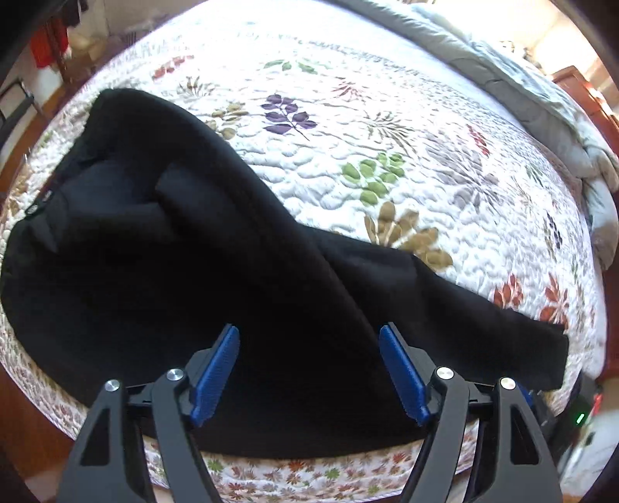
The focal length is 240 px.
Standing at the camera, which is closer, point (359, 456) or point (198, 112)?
point (359, 456)

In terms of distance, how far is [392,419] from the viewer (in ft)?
0.524

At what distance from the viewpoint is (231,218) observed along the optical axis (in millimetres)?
155

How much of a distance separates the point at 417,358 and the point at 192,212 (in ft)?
0.538

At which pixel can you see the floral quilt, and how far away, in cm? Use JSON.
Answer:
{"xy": [387, 128], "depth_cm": 26.6}

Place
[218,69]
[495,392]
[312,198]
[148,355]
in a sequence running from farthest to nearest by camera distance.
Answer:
[218,69]
[312,198]
[148,355]
[495,392]

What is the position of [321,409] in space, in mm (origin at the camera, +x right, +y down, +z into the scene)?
(9, 112, 157)

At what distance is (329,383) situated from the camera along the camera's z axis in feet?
0.535

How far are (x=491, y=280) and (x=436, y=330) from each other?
0.381 ft

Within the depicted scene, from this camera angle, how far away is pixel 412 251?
214 mm

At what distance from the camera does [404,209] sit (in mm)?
226

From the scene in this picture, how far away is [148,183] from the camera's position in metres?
0.167

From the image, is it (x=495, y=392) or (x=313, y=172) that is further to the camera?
(x=313, y=172)

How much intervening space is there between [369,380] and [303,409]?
0.056 m

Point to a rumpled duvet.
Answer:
(542, 89)

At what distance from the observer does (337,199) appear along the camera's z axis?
21.5 centimetres

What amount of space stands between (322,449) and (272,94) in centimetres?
38.7

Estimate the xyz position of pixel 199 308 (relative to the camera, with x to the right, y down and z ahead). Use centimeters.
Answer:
(-8.2, 3.4, 16.3)

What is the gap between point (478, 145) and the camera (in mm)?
314
